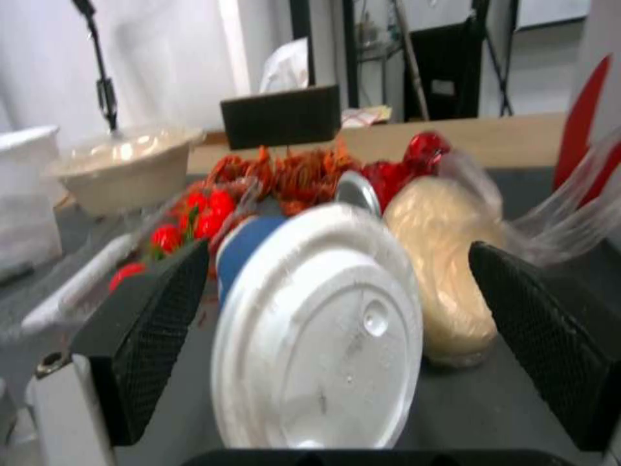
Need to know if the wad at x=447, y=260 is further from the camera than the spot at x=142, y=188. No.
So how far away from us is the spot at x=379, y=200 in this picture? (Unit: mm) Somewhere near 286 millimeters.
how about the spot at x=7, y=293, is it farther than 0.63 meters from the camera No.
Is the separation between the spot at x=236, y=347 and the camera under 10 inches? Yes.
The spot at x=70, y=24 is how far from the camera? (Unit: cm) 82.5 centimeters.
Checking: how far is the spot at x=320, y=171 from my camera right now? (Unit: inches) Looks like 15.8 inches.
